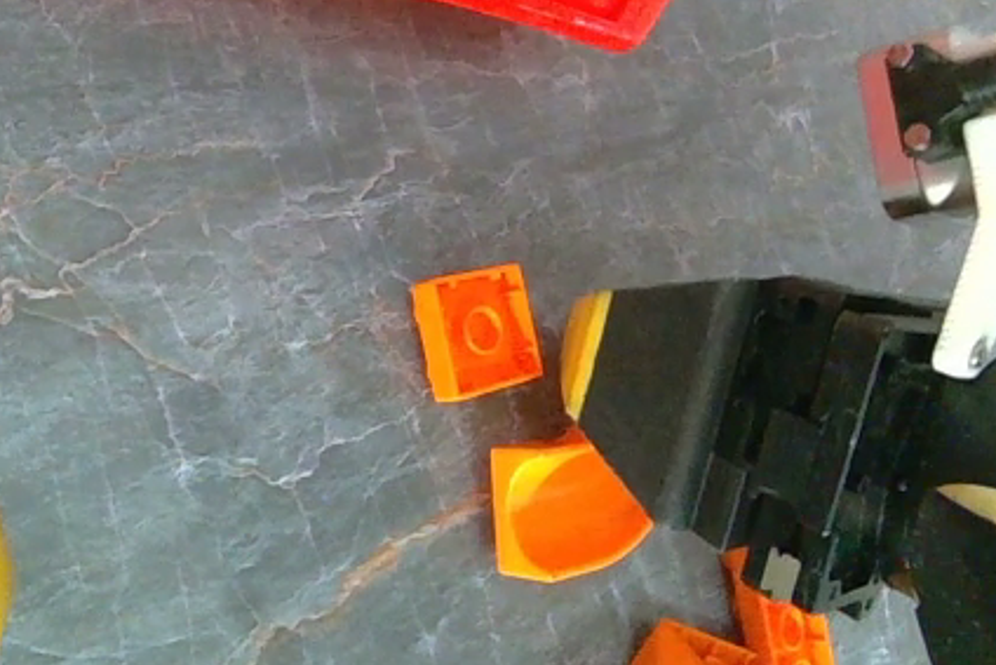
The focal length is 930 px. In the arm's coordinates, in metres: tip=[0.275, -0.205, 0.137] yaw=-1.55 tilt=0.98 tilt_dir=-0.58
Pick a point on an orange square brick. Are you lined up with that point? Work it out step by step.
Orange square brick: pixel (470, 313)
Where the gripper would land, going straight down: (66, 514)
Error right in the picture ≈ 0.095 m
Error up in the picture ≈ 0.048 m
Picture right, in the arm's axes = (cos(yaw), sin(yaw)) = (cos(-1.55), sin(-1.55)) = (0.021, -1.000)
Picture up, in the arm's axes = (-sin(yaw), cos(yaw)) = (1.000, 0.021)
Move = error right × picture right + error up × picture up = 0.095 × (0.021, -1.000) + 0.048 × (1.000, 0.021) = (0.050, -0.094) m
New position = tip + move = (0.275, -0.205) + (0.050, -0.094) = (0.325, -0.299) m
Length of the move = √(0.050² + (-0.094)²) = 0.106 m
Lined up (within 0.02 m)? 0.106 ≥ 0.02, so no
